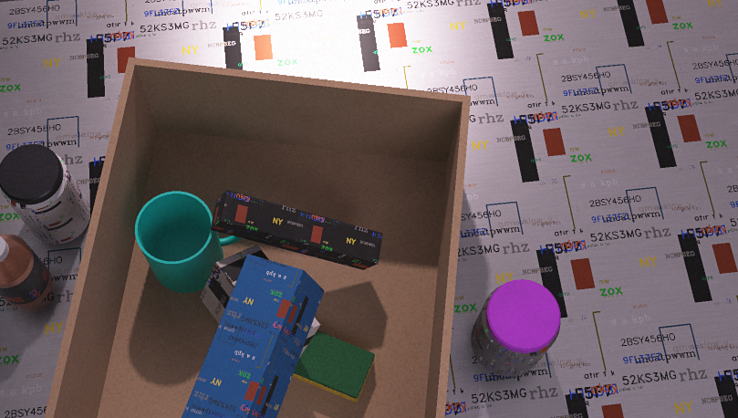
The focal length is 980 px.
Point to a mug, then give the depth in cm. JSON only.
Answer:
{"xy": [179, 239], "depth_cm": 123.2}

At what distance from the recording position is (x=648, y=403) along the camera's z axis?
1180 mm

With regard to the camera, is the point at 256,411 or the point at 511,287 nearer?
the point at 256,411

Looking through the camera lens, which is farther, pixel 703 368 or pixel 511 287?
pixel 703 368

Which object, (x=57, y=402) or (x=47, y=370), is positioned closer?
(x=57, y=402)

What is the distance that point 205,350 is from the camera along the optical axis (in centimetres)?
118.4

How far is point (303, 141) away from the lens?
127.6 cm

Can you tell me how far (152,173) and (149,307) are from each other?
179 mm

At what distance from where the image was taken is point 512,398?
1.177m

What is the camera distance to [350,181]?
50.17 inches

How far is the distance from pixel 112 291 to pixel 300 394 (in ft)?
0.830

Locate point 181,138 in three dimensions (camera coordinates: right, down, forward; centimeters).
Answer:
(-24.7, -9.3, 129.0)

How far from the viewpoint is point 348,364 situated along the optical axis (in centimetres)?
115.4

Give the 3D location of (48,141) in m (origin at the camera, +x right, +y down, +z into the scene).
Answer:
(-0.419, -0.088, 1.285)

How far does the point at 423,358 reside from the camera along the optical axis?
1.189m

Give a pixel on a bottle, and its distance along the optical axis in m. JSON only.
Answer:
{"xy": [15, 270], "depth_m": 1.113}

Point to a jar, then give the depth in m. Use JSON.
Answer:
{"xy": [515, 328], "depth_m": 1.085}

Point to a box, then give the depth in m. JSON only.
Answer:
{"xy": [296, 230], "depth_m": 1.117}

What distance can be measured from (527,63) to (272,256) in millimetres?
444

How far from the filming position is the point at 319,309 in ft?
3.963

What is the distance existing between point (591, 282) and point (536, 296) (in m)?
0.165
